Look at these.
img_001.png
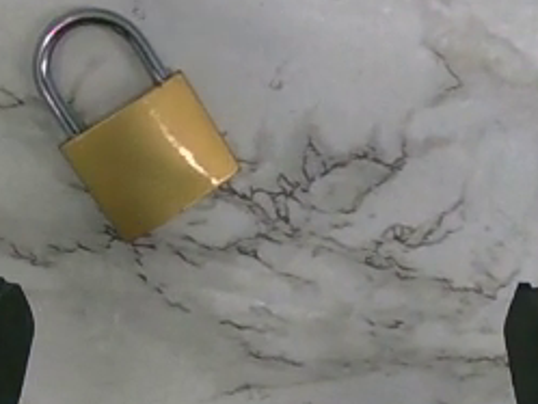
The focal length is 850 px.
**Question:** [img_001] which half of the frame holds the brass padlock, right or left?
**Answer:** left

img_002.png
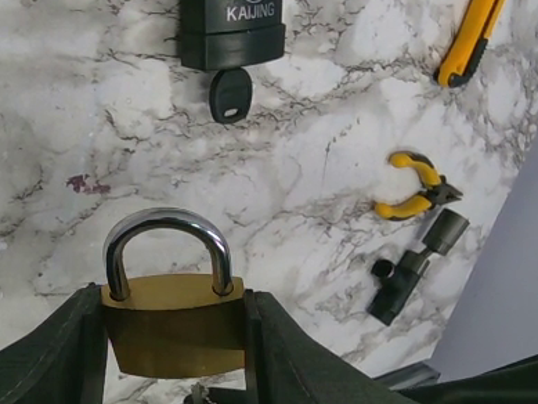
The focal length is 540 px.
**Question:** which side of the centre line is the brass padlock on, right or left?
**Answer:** left

